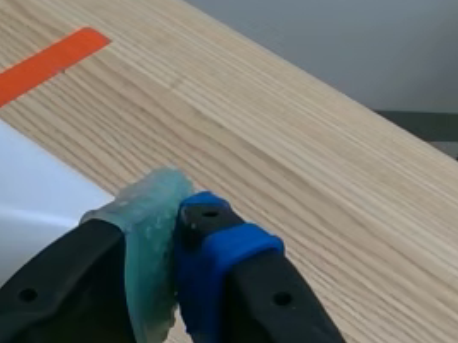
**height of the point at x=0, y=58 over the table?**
It's 0 millimetres up.

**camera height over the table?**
The camera is at 241 millimetres.

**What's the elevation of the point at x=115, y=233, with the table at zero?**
It's 155 millimetres up.

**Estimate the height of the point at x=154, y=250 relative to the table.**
It's 146 millimetres up.

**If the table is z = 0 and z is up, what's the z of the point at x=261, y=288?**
Its height is 164 millimetres.

